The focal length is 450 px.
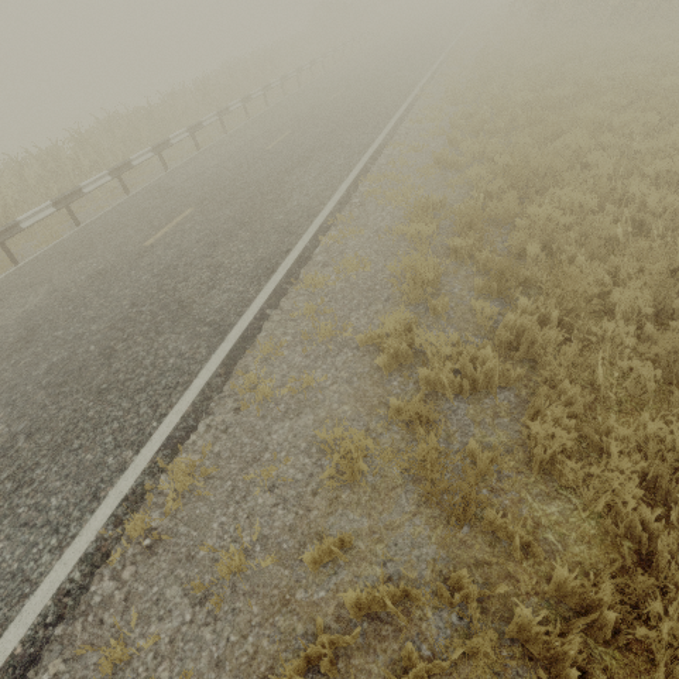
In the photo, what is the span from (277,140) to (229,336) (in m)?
9.98

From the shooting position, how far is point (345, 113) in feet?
49.0

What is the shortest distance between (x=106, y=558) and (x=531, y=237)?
6.26 meters

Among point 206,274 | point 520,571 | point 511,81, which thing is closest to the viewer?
point 520,571

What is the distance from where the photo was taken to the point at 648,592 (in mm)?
3057

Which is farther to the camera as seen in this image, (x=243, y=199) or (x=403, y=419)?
(x=243, y=199)

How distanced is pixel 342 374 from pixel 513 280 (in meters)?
2.52

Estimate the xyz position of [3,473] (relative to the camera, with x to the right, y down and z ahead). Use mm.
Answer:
(-3596, 1404, 5183)

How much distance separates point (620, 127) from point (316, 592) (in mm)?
9472

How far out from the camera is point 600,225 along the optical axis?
6.25 m

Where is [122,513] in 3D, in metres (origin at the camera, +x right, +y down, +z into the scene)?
(-2.04, 1.61, 4.55)

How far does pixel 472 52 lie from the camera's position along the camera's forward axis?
19767 millimetres

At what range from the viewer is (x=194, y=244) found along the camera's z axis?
886cm

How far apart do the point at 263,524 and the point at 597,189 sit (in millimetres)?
6723

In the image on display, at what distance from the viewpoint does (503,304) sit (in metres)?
5.71

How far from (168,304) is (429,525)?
5308mm

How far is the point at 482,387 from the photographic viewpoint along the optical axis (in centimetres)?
468

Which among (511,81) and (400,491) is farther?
(511,81)

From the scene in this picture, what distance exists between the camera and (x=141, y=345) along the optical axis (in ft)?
21.4

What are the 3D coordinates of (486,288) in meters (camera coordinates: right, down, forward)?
(1.95, -0.69, 5.85)

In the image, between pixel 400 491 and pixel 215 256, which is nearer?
pixel 400 491

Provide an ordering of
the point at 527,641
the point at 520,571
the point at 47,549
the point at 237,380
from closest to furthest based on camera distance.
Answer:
the point at 527,641 → the point at 520,571 → the point at 47,549 → the point at 237,380

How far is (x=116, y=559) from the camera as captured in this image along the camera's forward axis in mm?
4218
